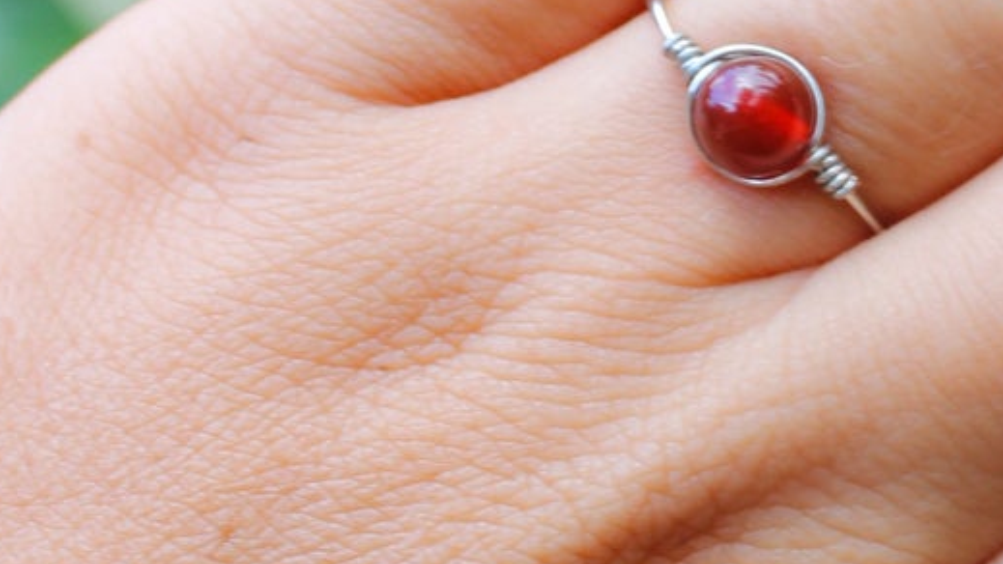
**Tell me how long the ring seen at (760, 114) is, end to end. (in metres)**
roughly 0.018m

**From where this photo was taken, how far away is the ring seen at (760, 114)? (in metres)**
roughly 0.185m

